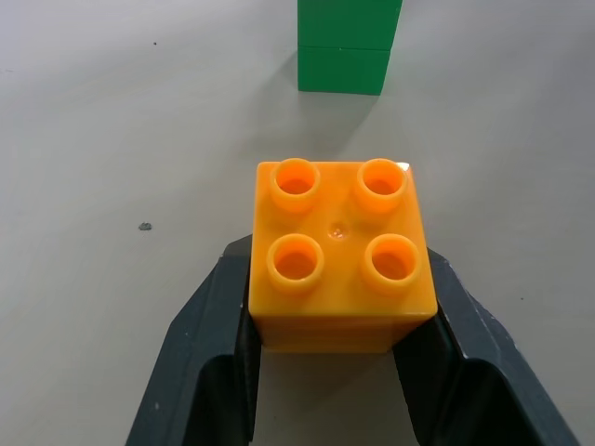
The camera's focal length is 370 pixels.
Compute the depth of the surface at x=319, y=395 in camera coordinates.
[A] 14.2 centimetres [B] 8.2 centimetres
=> [B]
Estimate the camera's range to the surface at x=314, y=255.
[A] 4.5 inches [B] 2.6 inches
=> [B]
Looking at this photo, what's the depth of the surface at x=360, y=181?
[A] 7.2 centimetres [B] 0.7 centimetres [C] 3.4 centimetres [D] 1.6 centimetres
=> [A]
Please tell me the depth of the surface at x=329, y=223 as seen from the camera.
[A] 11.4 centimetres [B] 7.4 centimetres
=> [B]
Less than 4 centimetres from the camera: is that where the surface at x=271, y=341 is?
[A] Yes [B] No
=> [B]
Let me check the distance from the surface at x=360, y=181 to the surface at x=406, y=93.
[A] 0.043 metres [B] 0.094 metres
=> [B]
